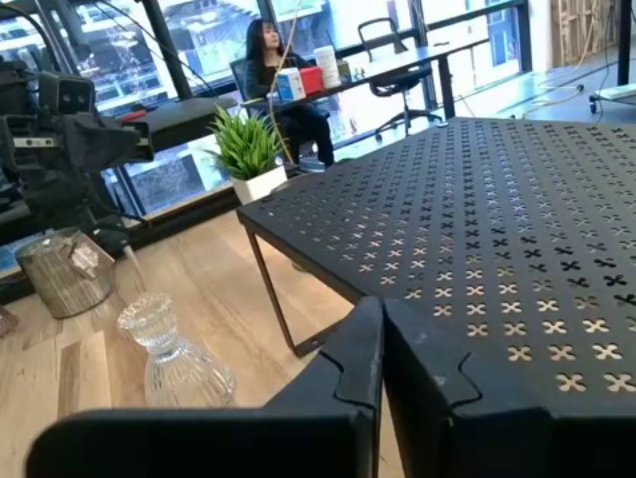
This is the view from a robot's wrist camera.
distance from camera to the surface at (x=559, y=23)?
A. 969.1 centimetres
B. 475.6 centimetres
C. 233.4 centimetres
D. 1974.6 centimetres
B. 475.6 centimetres
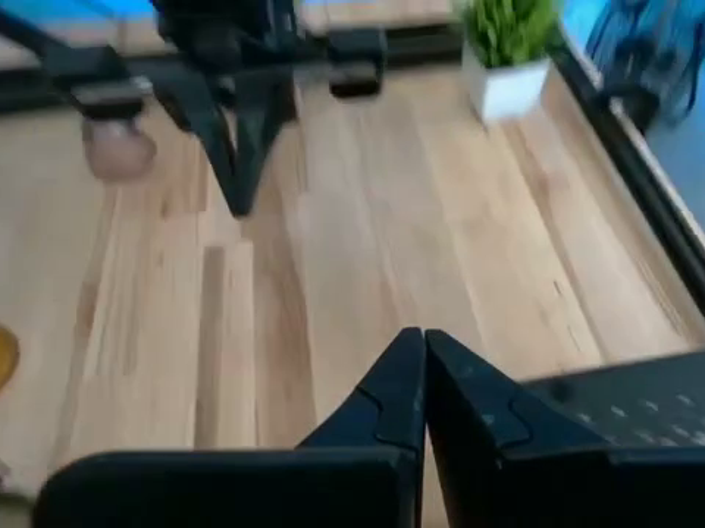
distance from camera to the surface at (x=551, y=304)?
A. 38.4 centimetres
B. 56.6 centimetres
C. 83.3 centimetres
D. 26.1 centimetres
A. 38.4 centimetres
